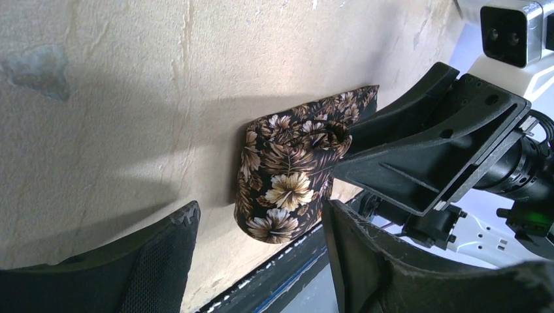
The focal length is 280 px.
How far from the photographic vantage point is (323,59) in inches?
8.41

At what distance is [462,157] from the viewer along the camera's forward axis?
0.631ft

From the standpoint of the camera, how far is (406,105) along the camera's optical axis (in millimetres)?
225

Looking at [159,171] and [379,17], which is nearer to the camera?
[159,171]

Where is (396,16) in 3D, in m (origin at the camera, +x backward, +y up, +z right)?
(-0.291, 0.149, 0.120)

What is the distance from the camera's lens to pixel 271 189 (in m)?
0.152

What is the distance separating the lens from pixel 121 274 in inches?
2.92

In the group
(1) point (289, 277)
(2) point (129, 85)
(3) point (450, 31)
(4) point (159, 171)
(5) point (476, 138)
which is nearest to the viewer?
(2) point (129, 85)

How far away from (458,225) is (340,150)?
0.410 m

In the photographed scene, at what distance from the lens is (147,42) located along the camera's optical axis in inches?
4.23

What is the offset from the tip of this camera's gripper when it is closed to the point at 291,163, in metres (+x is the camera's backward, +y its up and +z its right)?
(-0.001, 0.023, 0.013)

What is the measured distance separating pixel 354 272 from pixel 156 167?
100 mm

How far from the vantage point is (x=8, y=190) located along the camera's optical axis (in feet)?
0.302

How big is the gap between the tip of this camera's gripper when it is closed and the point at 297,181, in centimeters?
2.1

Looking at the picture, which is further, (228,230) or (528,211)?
(528,211)

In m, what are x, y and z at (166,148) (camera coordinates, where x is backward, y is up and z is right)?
(-0.134, 0.005, -0.055)

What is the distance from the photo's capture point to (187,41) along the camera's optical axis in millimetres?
120

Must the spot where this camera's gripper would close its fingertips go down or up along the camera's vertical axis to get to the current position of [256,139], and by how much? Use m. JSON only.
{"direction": "up", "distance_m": 0.036}

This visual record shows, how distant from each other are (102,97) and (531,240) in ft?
1.148

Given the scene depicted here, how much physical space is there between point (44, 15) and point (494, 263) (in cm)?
57.4

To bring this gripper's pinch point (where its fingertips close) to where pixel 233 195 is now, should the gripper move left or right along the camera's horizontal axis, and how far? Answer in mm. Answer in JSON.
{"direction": "left", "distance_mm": 25}

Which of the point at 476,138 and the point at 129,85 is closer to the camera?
the point at 129,85

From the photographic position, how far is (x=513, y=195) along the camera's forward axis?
0.242m

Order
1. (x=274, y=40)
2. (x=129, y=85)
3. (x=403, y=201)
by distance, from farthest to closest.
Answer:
(x=403, y=201), (x=274, y=40), (x=129, y=85)

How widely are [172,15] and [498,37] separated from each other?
22.3cm

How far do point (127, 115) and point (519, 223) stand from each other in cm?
33.1

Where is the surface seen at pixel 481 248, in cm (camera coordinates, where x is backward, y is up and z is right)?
(-44.9, -14.4, 32.3)
